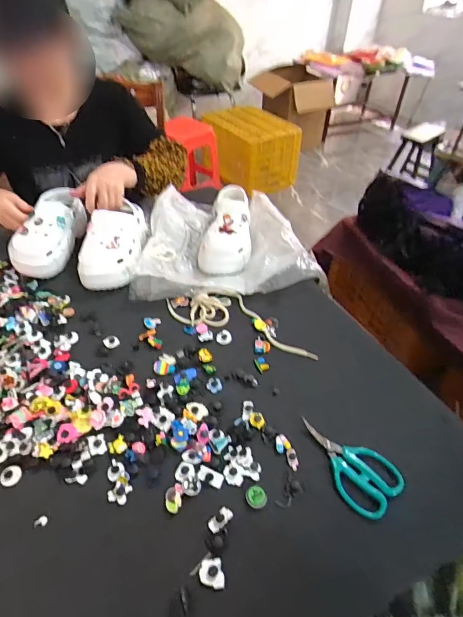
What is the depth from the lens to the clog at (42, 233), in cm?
83.9
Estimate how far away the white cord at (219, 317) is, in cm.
72.1
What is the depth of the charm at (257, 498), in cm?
48.9
